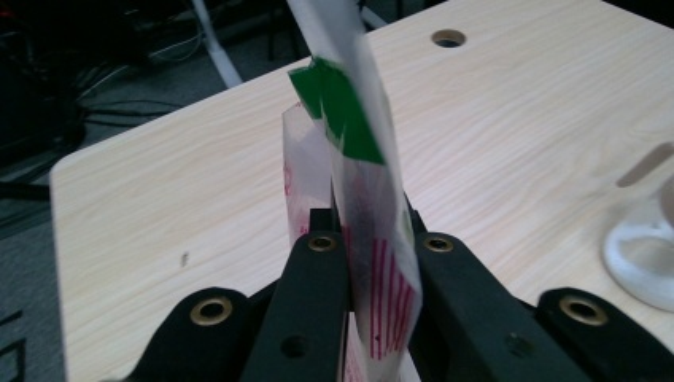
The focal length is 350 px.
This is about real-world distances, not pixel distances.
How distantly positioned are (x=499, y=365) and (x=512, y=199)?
327 millimetres

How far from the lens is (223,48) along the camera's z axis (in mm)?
1645

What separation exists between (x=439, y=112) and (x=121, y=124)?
1.411 metres

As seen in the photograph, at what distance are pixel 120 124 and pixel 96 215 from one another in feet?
4.079

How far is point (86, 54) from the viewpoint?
1.531 metres

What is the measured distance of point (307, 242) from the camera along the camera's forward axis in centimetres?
7.8

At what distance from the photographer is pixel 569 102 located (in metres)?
0.409

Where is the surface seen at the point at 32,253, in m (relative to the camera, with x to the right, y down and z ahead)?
(-0.995, 0.204, 1.118)

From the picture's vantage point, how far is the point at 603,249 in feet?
0.983

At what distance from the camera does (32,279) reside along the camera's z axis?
1.064 meters

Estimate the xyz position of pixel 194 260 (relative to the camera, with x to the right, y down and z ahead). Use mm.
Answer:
(-135, 65, 326)

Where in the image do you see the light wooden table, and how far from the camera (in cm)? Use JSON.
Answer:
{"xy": [175, 209], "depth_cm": 36.1}

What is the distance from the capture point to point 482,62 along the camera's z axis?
0.464 meters

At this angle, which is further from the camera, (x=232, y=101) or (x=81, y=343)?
(x=232, y=101)

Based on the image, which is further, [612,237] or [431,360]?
[612,237]

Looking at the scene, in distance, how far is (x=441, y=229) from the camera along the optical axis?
324 millimetres

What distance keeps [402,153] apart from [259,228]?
0.568 feet

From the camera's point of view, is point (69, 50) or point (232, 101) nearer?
point (232, 101)
